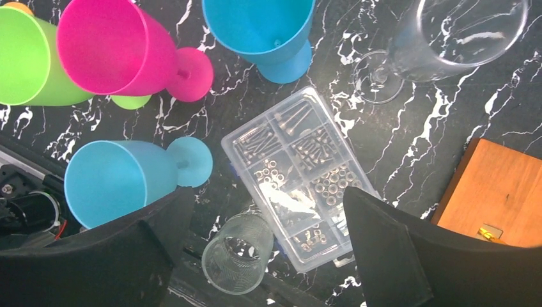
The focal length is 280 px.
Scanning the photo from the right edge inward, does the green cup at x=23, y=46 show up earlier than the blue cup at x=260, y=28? no
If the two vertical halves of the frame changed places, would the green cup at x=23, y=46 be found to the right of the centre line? yes
